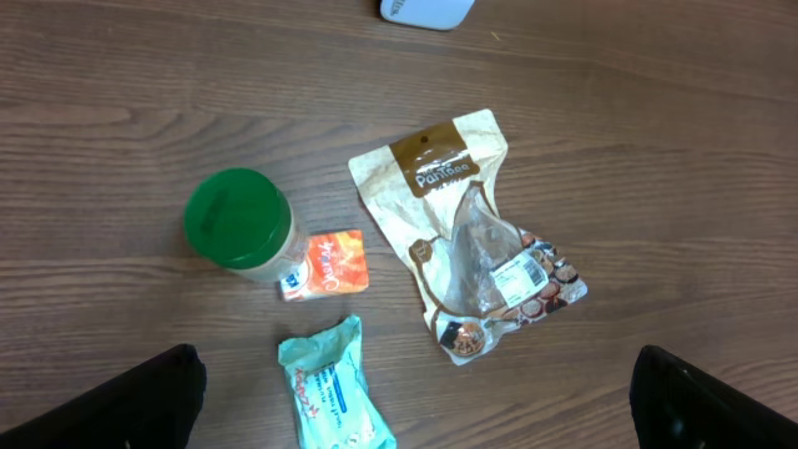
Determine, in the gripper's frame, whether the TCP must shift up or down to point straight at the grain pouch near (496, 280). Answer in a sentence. In the end effector's frame, the vertical direction toward the grain pouch near (496, 280) is down.
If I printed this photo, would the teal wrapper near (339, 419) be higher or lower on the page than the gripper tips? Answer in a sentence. The teal wrapper near (339, 419) is lower in the photo.
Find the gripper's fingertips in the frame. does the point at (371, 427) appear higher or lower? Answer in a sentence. The point at (371, 427) is lower in the frame.
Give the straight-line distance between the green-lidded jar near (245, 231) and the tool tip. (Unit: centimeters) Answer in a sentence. Distance from the claw tips to the green-lidded jar near (245, 231) is estimated at 19.9 centimeters.
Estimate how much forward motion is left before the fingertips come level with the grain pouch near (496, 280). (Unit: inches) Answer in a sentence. The along-axis distance from the fingertips to the grain pouch near (496, 280) works out to 9.7 inches.
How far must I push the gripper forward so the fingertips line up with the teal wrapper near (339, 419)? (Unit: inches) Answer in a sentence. Along where the gripper points, the separation between its tips and the teal wrapper near (339, 419) is 6.2 inches.
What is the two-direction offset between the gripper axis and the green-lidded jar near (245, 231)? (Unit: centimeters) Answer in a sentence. To center the green-lidded jar near (245, 231) on the tool axis, the gripper moves 10.1 centimeters to the left and 4.8 centimeters down.
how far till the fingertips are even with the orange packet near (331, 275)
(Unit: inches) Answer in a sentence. To be level with the orange packet near (331, 275), the gripper must still advance 8.6 inches.
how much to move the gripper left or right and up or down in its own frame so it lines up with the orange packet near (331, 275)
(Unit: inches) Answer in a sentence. To center the orange packet near (331, 275) on the tool axis, the gripper moves 2.3 inches to the left and 4.6 inches down.
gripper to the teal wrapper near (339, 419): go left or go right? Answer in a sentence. With respect to the fingers, the teal wrapper near (339, 419) is located on the left.
